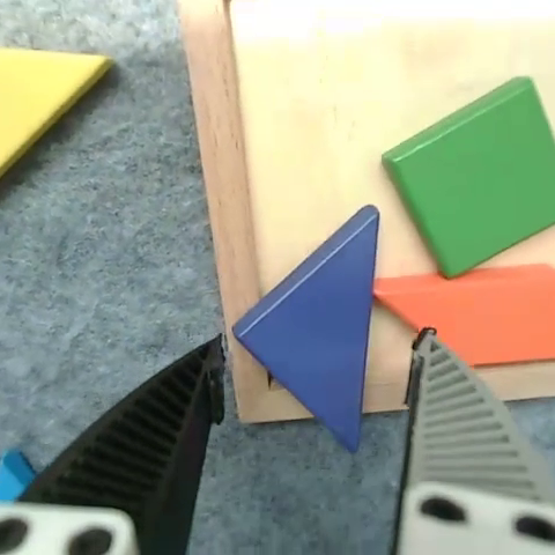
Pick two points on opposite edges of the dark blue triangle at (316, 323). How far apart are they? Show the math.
Real size ≈ 3.2 cm
Edges: (243, 316), (369, 329)
Apparent size = √((369 − 243)² + (329 − 316)²) = 127 px
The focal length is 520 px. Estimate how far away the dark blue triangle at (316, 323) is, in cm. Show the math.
Depth = focal length × real size ÷ apparent size = 520 × 3.2 ÷ 127 = 13.1 cm
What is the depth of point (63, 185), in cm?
13.3
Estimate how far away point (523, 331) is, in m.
0.137
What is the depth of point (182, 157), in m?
0.131
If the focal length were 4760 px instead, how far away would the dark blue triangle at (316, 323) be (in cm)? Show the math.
Depth = focal length × real size ÷ apparent size = 4760 × 3.2 ÷ 127 = 119.9 cm
